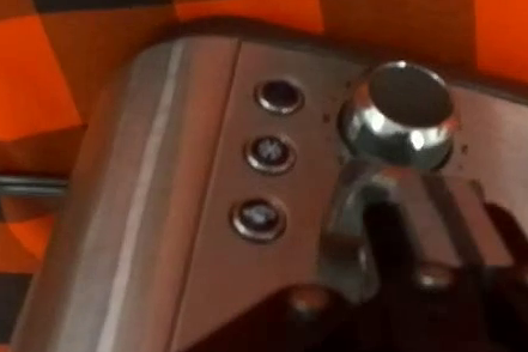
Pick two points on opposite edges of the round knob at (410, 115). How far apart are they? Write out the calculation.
Physical size: about 2.2 cm
Edge pixels: (350, 104), (452, 123)
Apparent size = sqrt((452 - 350)^2 + (123 - 104)^2) = 104 px
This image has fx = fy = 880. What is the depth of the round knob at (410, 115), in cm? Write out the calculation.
Depth = focal length * physical size / apparent size = 880 * 2.2 / 104 = 18.6 cm
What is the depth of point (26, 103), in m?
0.264
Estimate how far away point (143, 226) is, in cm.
17.7
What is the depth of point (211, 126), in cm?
19.2
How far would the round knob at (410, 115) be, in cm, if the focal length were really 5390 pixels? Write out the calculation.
Depth = focal length * physical size / apparent size = 5390 * 2.2 / 104 = 114.0 cm
